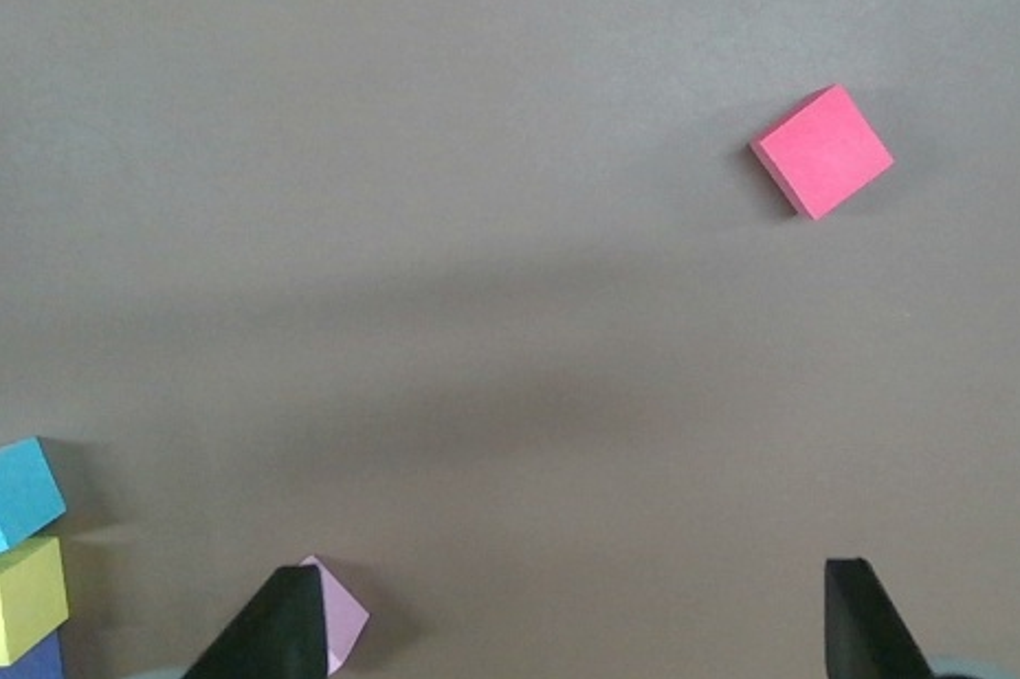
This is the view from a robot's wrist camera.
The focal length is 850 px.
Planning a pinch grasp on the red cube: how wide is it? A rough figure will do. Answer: 6 centimeters
